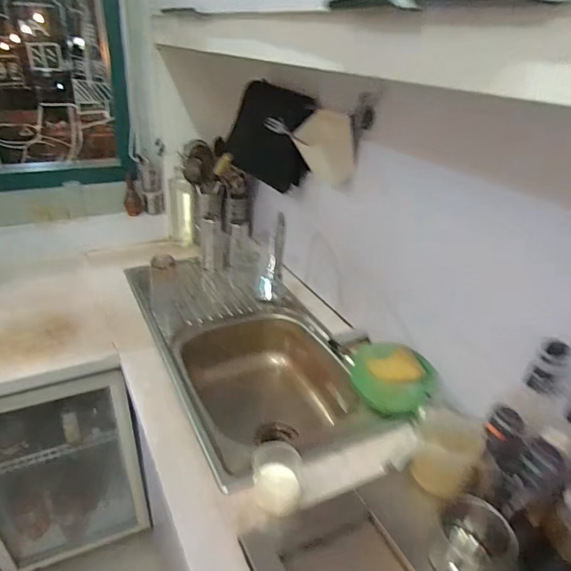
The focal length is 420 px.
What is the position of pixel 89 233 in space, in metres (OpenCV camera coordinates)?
(-0.688, -0.175, 1.413)

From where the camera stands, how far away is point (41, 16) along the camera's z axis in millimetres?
1188

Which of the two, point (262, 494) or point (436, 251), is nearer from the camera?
point (262, 494)

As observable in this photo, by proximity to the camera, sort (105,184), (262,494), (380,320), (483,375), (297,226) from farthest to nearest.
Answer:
(105,184), (297,226), (380,320), (483,375), (262,494)

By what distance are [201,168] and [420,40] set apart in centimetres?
104.3

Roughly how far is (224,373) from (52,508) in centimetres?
80.4

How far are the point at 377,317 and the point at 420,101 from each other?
469mm

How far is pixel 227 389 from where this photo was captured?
1.121 m

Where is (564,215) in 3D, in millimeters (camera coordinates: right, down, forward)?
(426, -103, 700)

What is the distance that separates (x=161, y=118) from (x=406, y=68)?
1.062 meters

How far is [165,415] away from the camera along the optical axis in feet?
2.551

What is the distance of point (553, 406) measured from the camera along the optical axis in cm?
63.9

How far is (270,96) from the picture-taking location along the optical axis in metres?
1.254

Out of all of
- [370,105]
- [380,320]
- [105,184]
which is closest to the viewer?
[370,105]

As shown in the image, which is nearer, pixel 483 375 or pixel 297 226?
pixel 483 375

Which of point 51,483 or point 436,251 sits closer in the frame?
point 436,251

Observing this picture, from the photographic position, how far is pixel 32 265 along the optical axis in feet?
4.336

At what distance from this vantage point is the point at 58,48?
48.45 inches

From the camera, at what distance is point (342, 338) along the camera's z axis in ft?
3.498

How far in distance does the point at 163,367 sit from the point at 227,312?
0.930ft

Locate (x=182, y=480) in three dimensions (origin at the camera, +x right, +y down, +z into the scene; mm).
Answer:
(-177, 334, 669)

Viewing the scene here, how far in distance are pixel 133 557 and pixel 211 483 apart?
1.076 meters

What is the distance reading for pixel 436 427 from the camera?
75.8 centimetres
